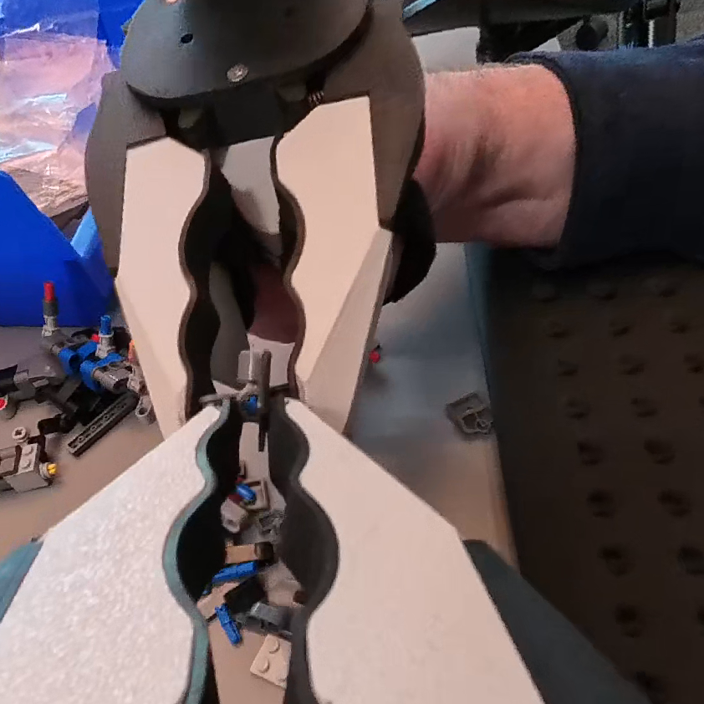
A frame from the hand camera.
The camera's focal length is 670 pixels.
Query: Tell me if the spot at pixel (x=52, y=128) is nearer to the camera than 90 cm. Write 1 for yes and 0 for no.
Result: 1
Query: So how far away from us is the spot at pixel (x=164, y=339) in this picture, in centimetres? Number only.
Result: 16.5
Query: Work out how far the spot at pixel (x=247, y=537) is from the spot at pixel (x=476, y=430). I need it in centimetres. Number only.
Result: 10.7
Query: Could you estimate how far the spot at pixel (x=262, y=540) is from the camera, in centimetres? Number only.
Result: 26.4
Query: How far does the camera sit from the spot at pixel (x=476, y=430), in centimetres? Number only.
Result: 29.4
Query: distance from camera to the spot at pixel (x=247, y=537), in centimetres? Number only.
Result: 26.5
